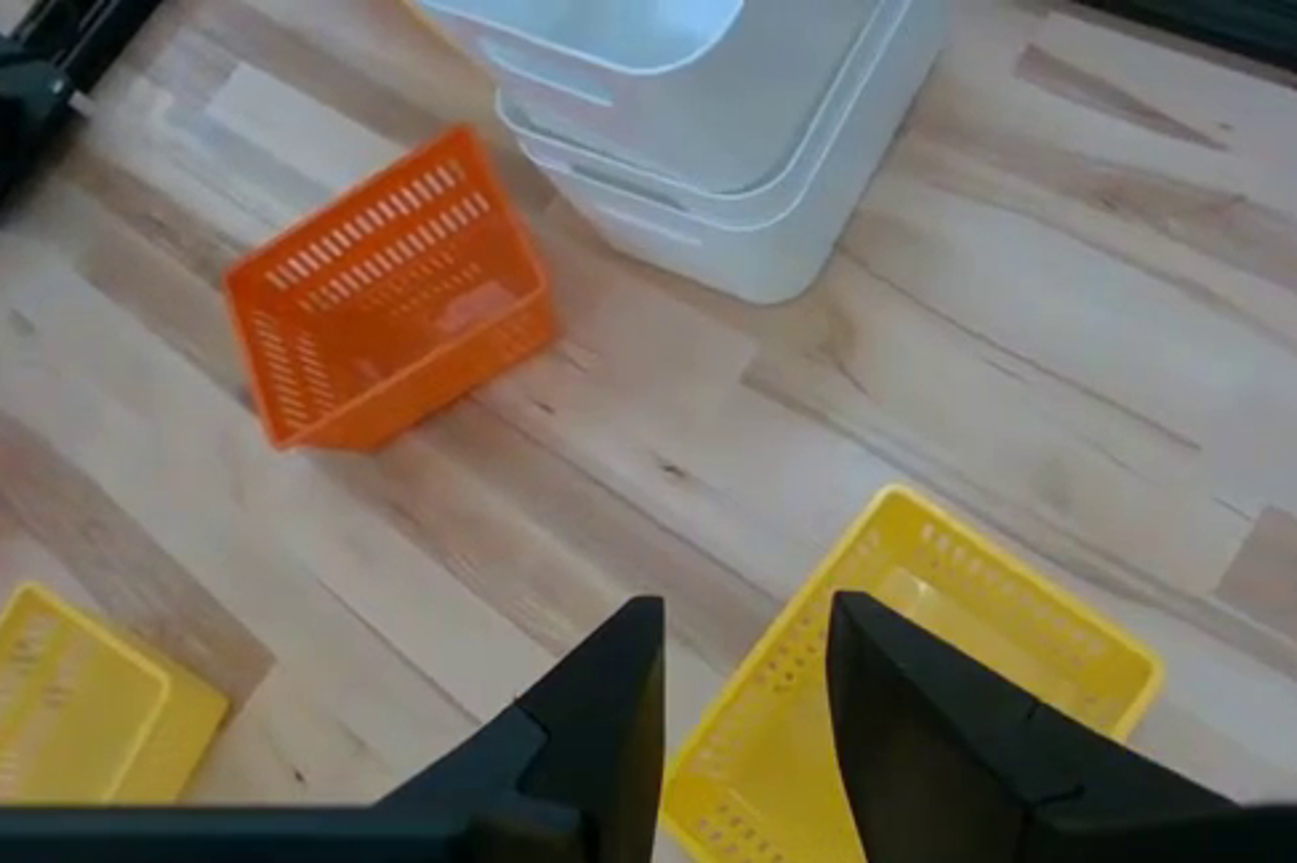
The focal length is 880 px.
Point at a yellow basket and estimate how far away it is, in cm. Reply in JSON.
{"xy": [81, 720], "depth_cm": 46.0}
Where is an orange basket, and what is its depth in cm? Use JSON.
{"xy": [387, 302], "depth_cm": 47.0}
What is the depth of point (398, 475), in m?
0.455
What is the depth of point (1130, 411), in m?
0.364
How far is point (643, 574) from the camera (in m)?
0.403
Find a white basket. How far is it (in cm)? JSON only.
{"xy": [672, 81], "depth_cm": 28.0}
